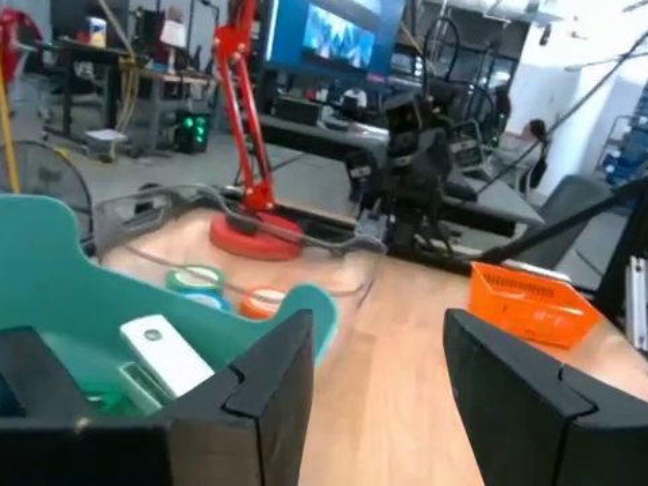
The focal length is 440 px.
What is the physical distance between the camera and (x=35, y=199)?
33.5 centimetres

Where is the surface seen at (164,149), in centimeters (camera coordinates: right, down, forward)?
(-173.8, -102.0, 480.9)

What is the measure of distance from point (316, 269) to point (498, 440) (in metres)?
0.56

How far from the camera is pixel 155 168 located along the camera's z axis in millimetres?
4203

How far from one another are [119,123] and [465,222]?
422.9 cm

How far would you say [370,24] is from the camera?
134.4 cm

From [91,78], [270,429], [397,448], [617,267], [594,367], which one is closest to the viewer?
[270,429]

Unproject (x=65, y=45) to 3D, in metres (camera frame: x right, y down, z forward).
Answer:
(-2.264, -1.734, 3.881)

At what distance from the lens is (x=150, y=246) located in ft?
1.93

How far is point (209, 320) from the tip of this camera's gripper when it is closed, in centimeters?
24.9

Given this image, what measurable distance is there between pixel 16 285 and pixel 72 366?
7.5 centimetres

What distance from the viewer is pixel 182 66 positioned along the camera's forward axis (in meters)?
4.73

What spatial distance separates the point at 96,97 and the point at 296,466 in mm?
5432

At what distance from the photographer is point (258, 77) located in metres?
1.04

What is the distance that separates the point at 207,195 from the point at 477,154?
465mm

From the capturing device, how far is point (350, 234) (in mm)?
767

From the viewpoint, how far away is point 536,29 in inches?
182.24

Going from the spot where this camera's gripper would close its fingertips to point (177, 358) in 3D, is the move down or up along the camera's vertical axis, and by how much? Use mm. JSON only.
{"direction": "down", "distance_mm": 59}

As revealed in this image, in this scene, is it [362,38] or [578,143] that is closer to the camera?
[362,38]

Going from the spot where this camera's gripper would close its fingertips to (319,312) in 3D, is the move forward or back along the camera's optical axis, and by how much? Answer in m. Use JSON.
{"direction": "forward", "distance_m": 0.180}

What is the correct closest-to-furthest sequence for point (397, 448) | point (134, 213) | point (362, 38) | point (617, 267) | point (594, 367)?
point (397, 448), point (594, 367), point (134, 213), point (617, 267), point (362, 38)

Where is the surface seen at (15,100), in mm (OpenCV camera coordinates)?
(-3186, -1472, 4584)

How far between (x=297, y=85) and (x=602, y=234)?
10.561ft

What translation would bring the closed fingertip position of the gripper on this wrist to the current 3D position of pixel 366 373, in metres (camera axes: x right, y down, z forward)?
(0.028, 0.107, 0.314)

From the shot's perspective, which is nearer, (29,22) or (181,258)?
(181,258)

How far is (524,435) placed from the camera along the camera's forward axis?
0.07 metres
